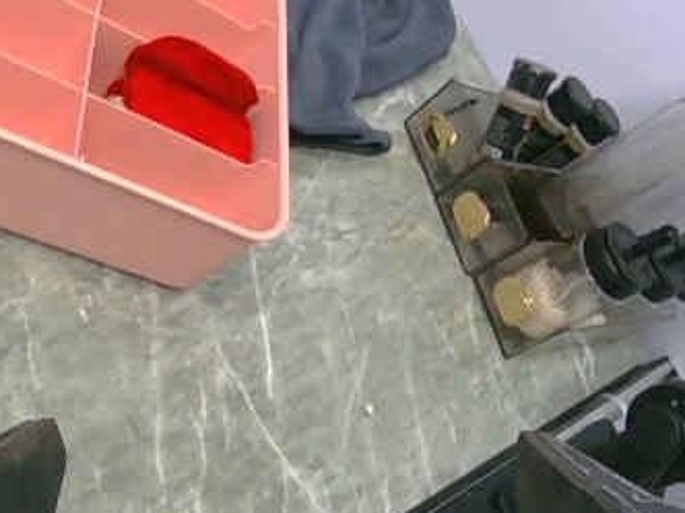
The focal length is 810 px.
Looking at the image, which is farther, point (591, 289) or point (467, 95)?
point (467, 95)

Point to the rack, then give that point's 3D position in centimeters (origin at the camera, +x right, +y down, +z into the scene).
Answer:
(438, 134), at (8.2, -10.3, 71.2)

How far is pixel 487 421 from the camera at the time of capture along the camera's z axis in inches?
24.54

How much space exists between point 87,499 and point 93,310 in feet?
0.353

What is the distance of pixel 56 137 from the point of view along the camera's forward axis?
0.434 metres

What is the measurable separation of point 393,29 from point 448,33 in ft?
0.290

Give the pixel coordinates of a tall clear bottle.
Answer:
(653, 155)

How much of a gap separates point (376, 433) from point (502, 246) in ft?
0.718

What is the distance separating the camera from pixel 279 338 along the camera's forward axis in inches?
20.63

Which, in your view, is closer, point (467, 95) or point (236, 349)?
point (236, 349)

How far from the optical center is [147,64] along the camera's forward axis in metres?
0.477

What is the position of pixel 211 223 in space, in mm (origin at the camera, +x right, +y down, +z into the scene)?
(-68, -16, 420)

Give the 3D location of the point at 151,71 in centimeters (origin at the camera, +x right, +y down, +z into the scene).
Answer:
(-11.1, -10.6, 47.9)

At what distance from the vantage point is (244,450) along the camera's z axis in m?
0.462

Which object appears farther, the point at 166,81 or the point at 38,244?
the point at 166,81

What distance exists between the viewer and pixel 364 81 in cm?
72.4

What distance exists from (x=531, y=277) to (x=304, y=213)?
200mm

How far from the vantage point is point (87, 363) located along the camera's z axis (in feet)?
1.396

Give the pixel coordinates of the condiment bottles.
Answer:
(632, 256)

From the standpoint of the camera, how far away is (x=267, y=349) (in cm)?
51.3
